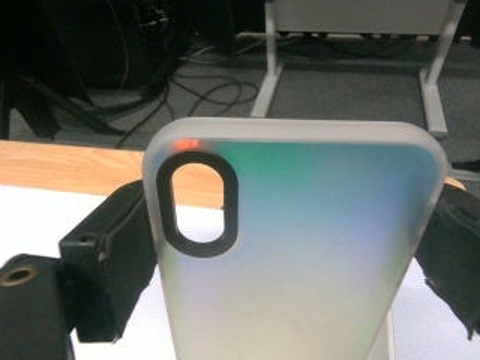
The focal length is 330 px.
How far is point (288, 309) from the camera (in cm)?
9.5
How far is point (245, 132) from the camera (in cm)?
6.9
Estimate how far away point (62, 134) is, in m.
1.491
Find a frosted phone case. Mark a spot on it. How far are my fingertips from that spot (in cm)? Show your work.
Where the fingertips would meet: at (276, 204), depth ≈ 11.2 cm
Frosted phone case: at (279, 291), depth ≈ 9.1 cm
Forward = object depth - fingertip depth = 9.1 - 11.2 = -2.1 cm
Right of the fingertips ≈ -0.1 cm
Down from the fingertips ≈ 2.3 cm
Distance = sqrt(forward^2 + right^2 + down^2) = sqrt((-2.1)^2 + (-0.1)^2 + 2.3^2) = 3.1 cm
